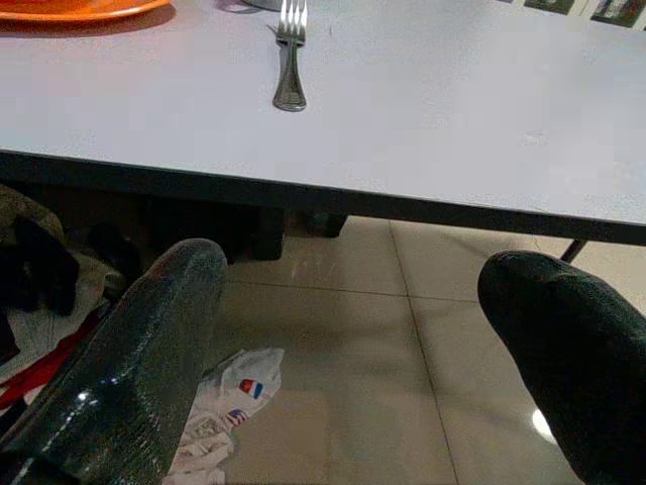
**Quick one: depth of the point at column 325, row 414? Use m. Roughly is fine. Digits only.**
0.86

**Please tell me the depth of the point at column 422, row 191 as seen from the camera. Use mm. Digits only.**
223

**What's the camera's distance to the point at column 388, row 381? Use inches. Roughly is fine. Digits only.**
37

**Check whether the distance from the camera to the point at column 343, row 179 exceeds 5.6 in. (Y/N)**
Y

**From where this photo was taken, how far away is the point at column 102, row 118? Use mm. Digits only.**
220

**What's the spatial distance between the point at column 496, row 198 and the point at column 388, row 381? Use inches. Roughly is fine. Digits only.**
31

